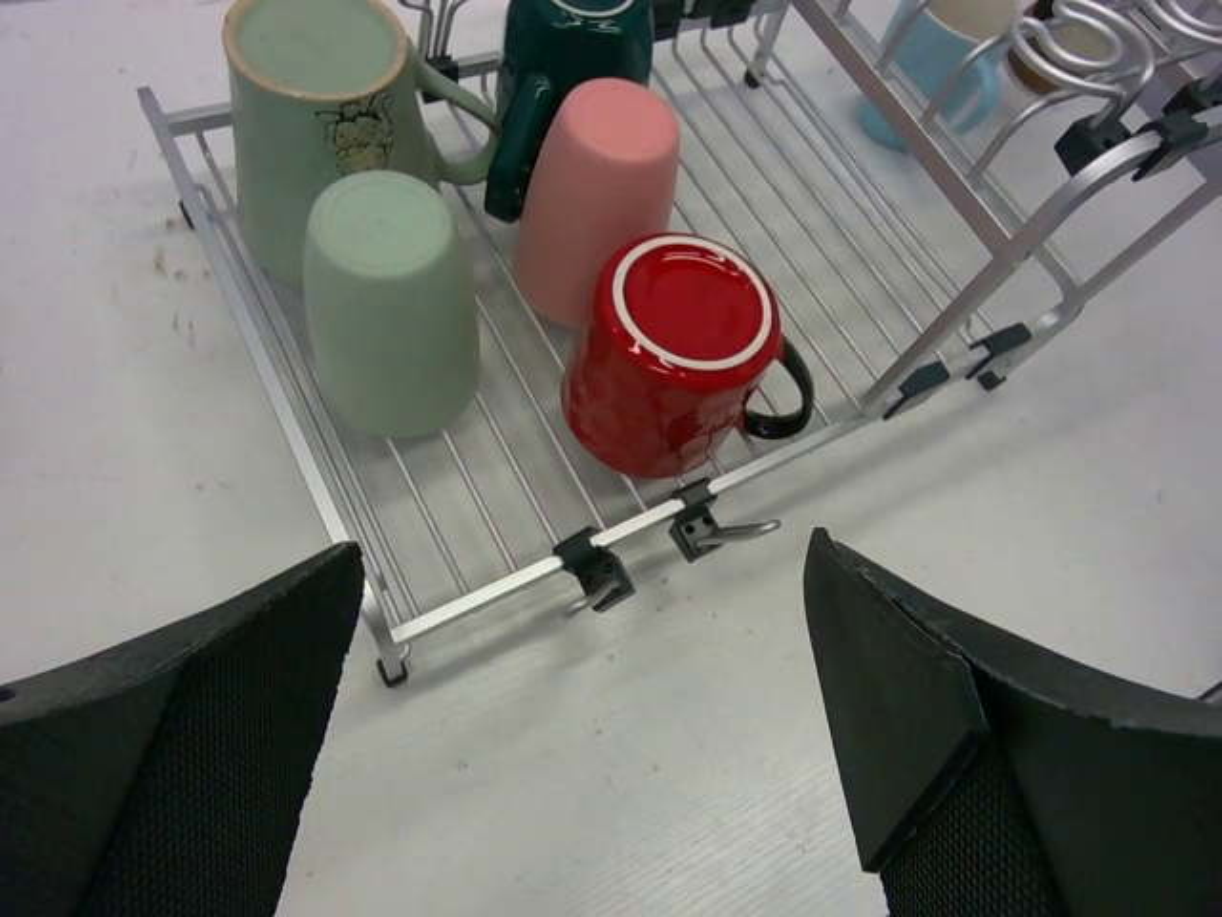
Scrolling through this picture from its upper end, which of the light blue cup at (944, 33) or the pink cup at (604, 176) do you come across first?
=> the light blue cup
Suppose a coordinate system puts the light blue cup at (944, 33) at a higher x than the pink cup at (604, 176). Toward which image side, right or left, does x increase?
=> right
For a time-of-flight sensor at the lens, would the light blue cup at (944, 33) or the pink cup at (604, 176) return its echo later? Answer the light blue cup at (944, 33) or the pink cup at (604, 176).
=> the light blue cup
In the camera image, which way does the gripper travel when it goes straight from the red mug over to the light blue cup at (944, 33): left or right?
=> right
